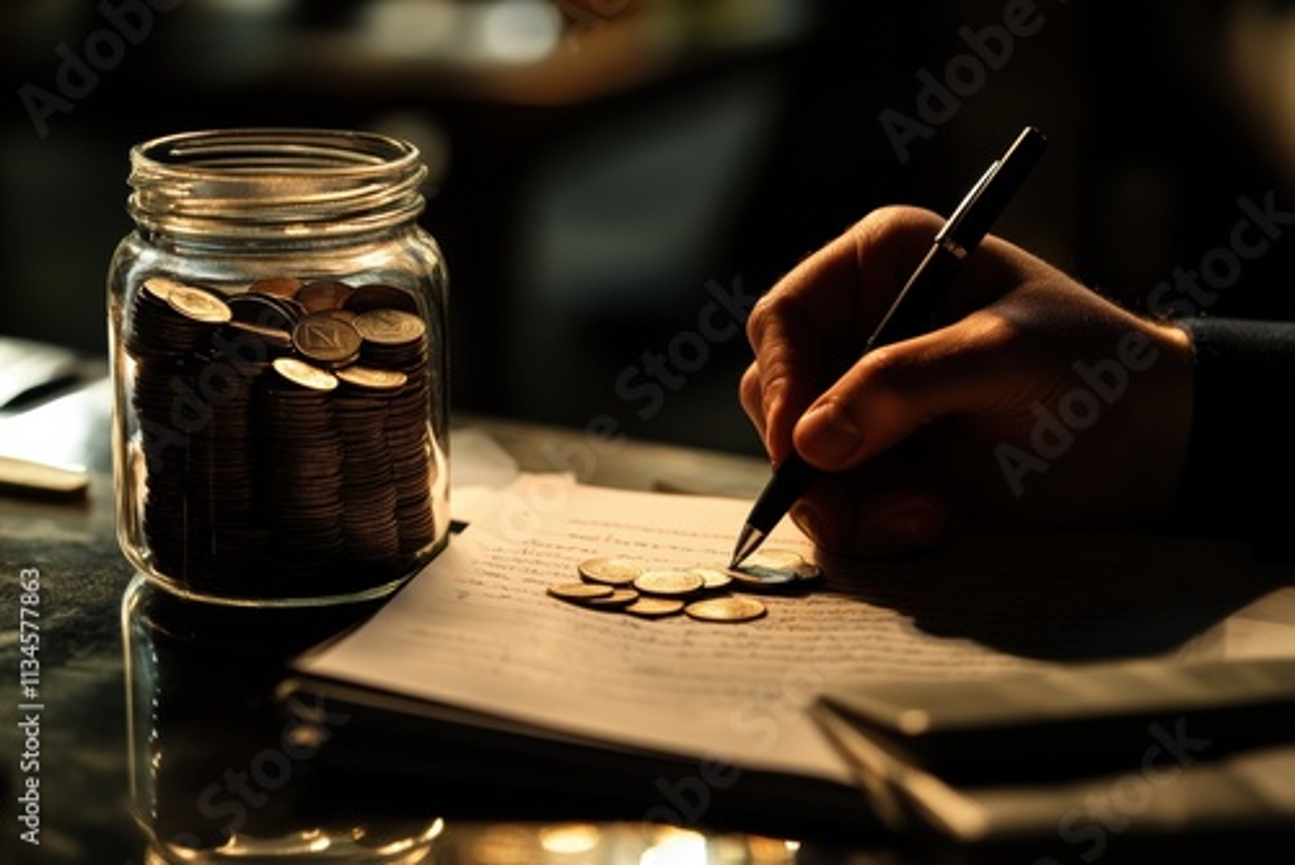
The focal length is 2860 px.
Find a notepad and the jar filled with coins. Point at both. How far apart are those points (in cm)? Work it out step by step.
Notepad: pixel (747, 669), depth ≈ 66.6 cm
Jar filled with coins: pixel (281, 369), depth ≈ 70.2 cm
Difference in the image plane ≈ 13.3 cm
Depth difference = 70.2 - 66.6 = 3.6 cm
Total distance = √(difference in the image plane² + depth difference²) = √(13.3² + 3.6²) = 13.8 cm
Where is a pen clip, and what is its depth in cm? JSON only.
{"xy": [962, 213], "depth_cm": 76.5}
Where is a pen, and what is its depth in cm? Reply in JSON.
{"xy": [905, 314], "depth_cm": 76.5}
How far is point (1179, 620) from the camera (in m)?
0.700
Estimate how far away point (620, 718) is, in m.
0.637
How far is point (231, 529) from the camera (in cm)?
70.7
